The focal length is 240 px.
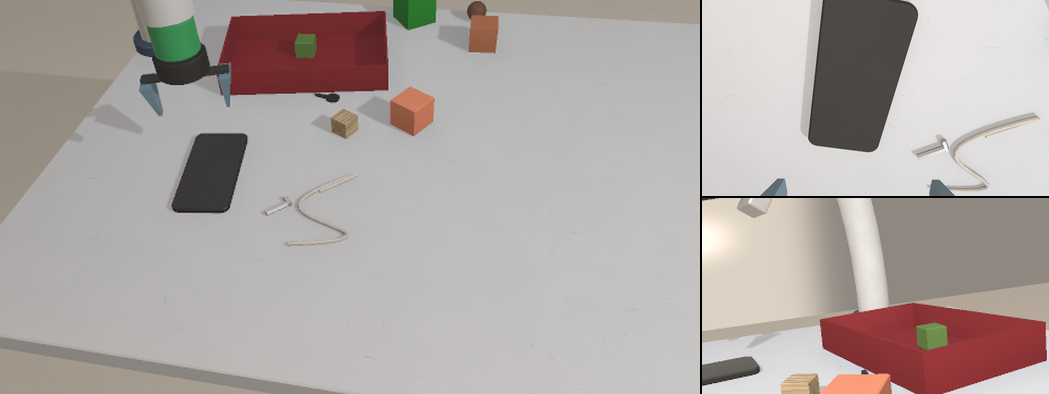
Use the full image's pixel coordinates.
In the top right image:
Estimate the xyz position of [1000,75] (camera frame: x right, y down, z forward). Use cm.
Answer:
(11.9, -2.2, 23.8)

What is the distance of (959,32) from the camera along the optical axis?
8.39 inches

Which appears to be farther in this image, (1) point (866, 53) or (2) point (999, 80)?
(2) point (999, 80)

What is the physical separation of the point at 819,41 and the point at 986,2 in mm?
141

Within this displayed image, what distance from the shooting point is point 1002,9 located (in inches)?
8.13

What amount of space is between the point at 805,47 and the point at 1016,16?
182 millimetres

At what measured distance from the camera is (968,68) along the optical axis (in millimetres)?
231

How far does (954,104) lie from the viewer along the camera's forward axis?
0.823ft

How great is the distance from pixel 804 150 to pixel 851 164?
0.06 metres

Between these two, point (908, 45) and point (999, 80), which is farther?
point (999, 80)

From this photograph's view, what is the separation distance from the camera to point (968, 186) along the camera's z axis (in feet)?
1.05

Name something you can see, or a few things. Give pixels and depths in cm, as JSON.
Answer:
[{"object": "phone", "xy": [858, 67], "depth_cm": 21.2}, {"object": "hex key", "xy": [934, 150], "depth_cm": 27.5}]

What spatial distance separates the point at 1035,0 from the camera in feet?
0.67

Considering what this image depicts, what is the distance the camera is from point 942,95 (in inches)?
9.61

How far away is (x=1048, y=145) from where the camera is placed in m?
0.29

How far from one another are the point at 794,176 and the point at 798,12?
0.19 m

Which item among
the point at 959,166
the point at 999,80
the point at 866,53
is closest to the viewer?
the point at 866,53

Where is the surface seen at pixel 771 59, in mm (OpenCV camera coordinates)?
(-94, -34, 209)
